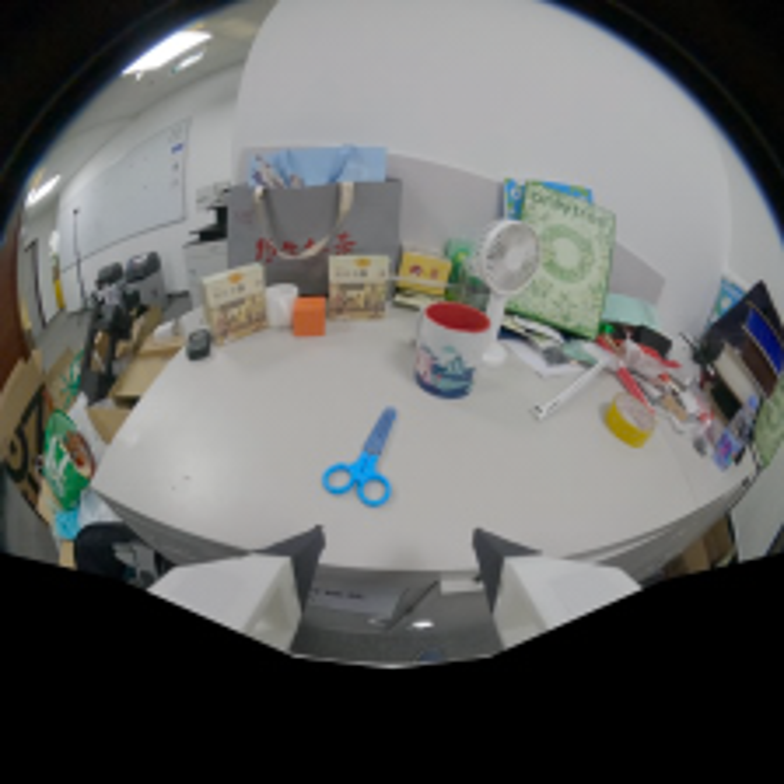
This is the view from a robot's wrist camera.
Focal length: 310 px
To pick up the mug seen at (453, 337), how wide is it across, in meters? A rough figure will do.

Approx. 0.08 m

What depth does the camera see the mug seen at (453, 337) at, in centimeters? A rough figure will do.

Approx. 32 cm

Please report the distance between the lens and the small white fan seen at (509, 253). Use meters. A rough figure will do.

Approx. 0.35 m

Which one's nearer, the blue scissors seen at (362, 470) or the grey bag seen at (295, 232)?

The blue scissors

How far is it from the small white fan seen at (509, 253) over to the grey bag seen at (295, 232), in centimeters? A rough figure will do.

Approx. 34 cm

